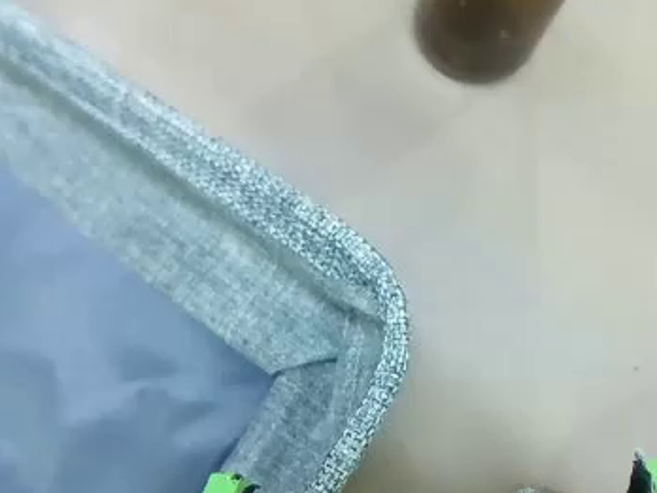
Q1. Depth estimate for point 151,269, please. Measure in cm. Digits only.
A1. 25.3

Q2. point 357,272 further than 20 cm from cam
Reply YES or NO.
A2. NO

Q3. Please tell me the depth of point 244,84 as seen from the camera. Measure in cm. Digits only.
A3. 28.1

